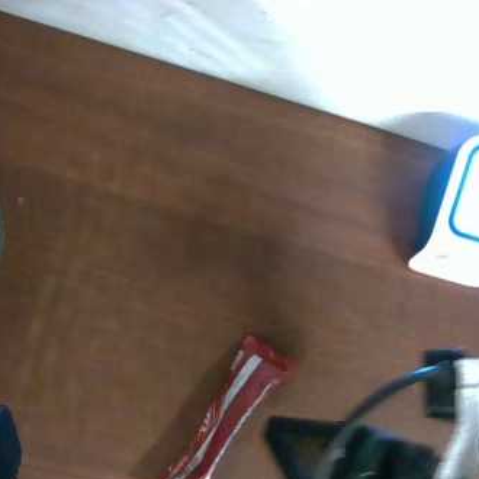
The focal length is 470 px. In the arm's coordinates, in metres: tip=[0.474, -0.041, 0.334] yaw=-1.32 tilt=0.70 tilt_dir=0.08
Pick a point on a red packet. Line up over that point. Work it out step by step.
Red packet: at (260, 369)
Where the gripper would land: (197, 385)
Offset right in the image ≈ 0.058 m
Offset up in the image ≈ 0.015 m
Image right, in the arm's axes = (cos(yaw), sin(yaw)) = (cos(-1.32), sin(-1.32)) = (0.248, -0.969)
Image up, in the arm's axes = (-sin(yaw), cos(yaw)) = (0.969, 0.248)
Move = offset right × image right + offset up × image up = 0.058 × (0.248, -0.969) + 0.015 × (0.969, 0.248) = (0.029, -0.052) m
New position = tip + move = (0.474, -0.041) + (0.029, -0.052) = (0.503, -0.093) m
Distance to move = √(0.029² + (-0.052)²) = 0.060 m
Lined up already (within 0.02 m)? 0.060 ≥ 0.02, so no
